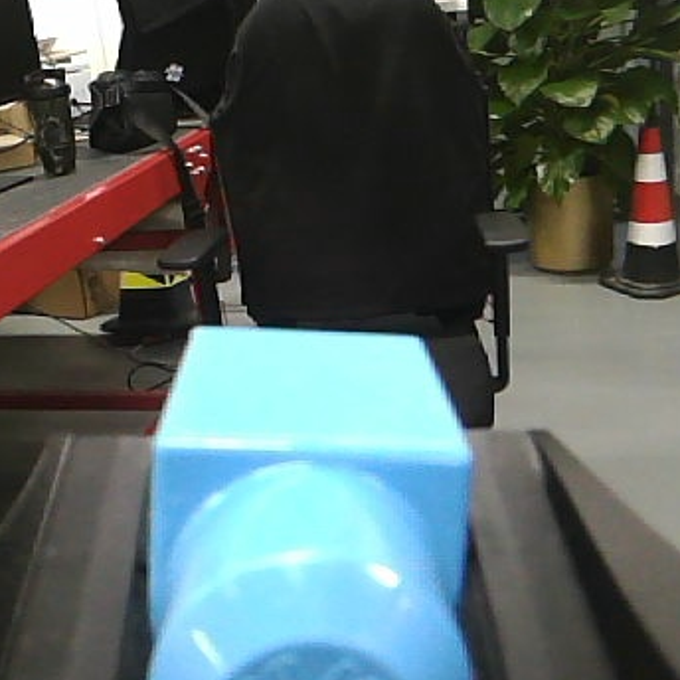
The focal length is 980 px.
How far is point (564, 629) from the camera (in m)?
0.08
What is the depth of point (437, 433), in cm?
9.1
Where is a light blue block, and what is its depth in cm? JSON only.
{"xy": [307, 548], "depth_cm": 7.9}
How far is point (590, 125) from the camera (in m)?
3.29
